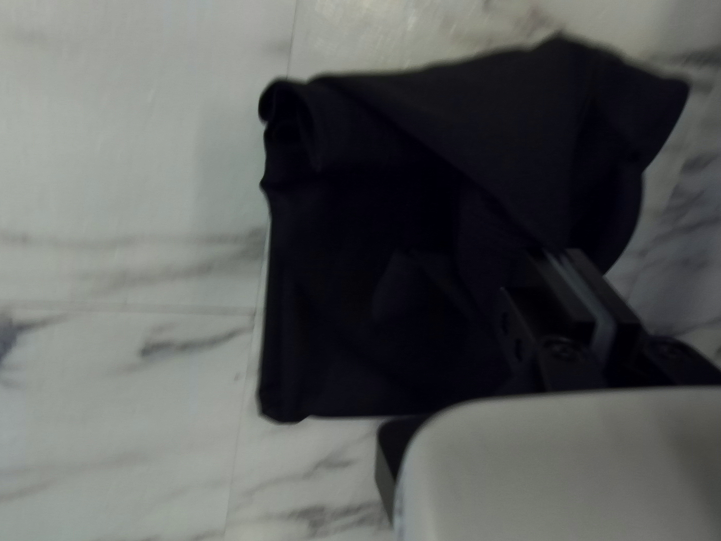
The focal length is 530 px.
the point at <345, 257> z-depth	30.6cm
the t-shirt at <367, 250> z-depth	30.6cm
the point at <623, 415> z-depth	7.9cm
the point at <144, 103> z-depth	26.8cm
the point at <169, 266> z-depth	30.3cm
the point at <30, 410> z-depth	30.6cm
